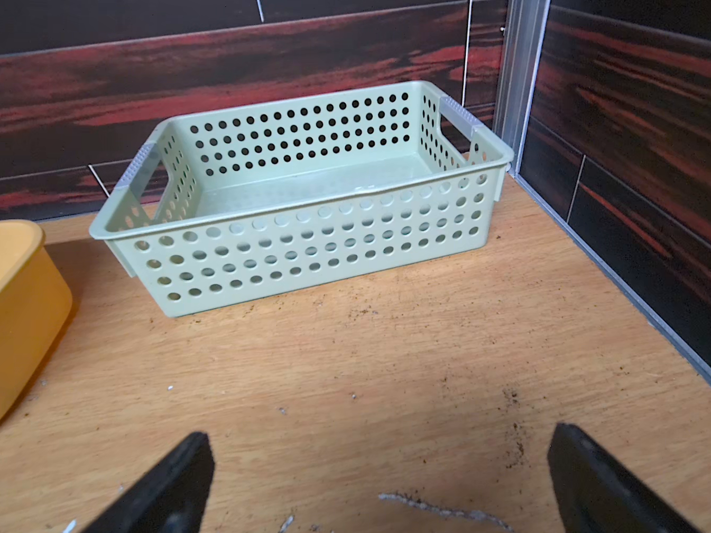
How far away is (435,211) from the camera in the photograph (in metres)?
0.276

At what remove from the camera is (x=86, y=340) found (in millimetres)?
282

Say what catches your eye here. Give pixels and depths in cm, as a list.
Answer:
- green basket [301, 259]: 28.1 cm

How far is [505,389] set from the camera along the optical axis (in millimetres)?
214

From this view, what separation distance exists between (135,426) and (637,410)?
0.294 m

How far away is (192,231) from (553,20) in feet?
1.312

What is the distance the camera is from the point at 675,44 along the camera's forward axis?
0.235 meters

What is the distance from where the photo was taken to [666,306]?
0.922 feet

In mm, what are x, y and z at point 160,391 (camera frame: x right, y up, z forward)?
(-126, -75, 243)

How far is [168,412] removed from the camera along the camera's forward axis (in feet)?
0.759

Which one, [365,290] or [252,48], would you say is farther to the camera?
[252,48]

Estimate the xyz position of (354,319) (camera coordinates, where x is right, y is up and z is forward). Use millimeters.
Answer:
(1, -36, 266)

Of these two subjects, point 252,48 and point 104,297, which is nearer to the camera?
point 104,297

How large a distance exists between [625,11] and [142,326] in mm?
455

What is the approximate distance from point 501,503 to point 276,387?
14.0 centimetres

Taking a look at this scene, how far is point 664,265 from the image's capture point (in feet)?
0.911

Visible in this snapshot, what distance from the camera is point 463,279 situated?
0.926 feet

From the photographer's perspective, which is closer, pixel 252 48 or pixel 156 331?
pixel 156 331
